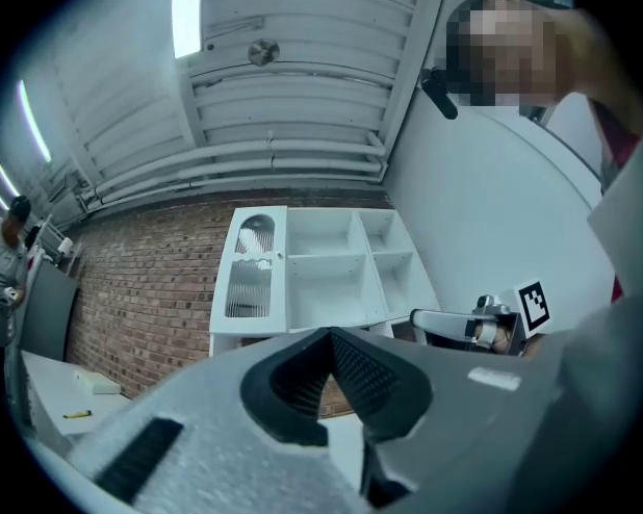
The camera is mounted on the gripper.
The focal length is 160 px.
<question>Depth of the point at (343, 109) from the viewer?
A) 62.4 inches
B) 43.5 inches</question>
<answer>B</answer>
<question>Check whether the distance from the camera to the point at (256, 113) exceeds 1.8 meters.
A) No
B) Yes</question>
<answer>A</answer>
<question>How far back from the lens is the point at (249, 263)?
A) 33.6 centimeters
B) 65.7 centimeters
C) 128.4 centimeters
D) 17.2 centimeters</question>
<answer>B</answer>
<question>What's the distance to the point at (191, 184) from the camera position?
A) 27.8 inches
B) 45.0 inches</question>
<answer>B</answer>
